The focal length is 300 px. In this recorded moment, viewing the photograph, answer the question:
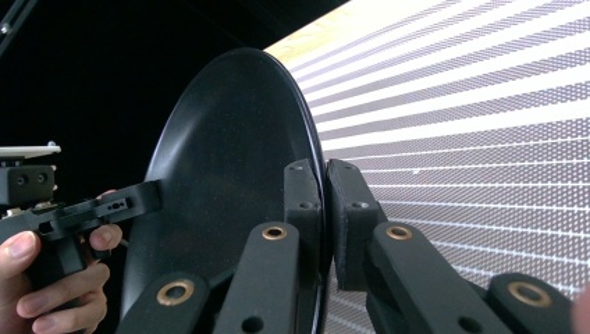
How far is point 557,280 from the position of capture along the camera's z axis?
14.5 centimetres

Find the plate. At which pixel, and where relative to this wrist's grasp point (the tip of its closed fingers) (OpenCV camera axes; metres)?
(223, 167), offset (-0.056, -0.006, 0.089)

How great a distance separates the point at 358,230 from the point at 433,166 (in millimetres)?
162

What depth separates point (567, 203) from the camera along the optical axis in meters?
0.15

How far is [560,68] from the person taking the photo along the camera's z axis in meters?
0.18

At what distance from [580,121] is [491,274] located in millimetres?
96

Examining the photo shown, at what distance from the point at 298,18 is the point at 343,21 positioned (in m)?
1.14

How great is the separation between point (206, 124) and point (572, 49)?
9.37 inches

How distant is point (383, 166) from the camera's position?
24.5cm

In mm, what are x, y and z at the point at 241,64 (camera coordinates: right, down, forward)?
(-34, -65, 194)

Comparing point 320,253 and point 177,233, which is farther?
point 177,233

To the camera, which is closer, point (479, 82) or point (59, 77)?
point (479, 82)

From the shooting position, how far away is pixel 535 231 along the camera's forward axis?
0.16m

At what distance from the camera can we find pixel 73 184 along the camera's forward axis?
36.01 inches

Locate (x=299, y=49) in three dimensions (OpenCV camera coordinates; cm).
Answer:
(0.8, -16.7, 43.0)

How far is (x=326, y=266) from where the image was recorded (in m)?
0.08

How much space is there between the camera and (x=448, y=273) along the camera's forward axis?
0.06 meters

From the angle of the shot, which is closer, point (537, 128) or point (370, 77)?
point (537, 128)
